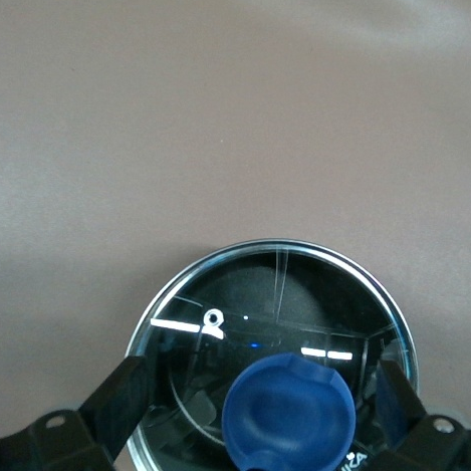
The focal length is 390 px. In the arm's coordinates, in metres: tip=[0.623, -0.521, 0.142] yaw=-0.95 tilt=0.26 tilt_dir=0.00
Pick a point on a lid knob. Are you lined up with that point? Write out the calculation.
Lid knob: pixel (290, 416)
Where the gripper would land: (262, 378)
Offset right in the picture ≈ 0.013 m
Offset up in the picture ≈ -0.017 m
Picture right, in the arm's axes = (cos(yaw), sin(yaw)) = (cos(-0.95), sin(-0.95)) = (0.582, -0.813)
Picture up, in the arm's axes = (-sin(yaw), cos(yaw)) = (0.813, 0.582)
Move = offset right · picture right + offset up · picture up = 0.013 · (0.582, -0.813) + (-0.017) · (0.813, 0.582) = (-0.006, -0.020) m
Target = tip + move = (0.623, -0.521) + (-0.006, -0.020) = (0.617, -0.541) m
Distance to move = √((-0.006)² + (-0.020)²) = 0.021 m
Lined up (within 0.02 m)? 0.021 ≥ 0.02, so no
